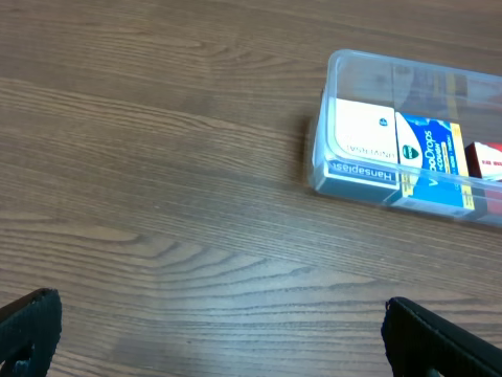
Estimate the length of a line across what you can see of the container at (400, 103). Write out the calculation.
Real size ≈ 15.2 cm
Edge pixels: (426, 211), (451, 68)
Size in pixels = sqrt((451 - 426)^2 + (211 - 68)^2) = 145 px
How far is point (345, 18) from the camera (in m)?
0.515
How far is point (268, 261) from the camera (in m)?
0.355
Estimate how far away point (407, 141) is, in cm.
38.9
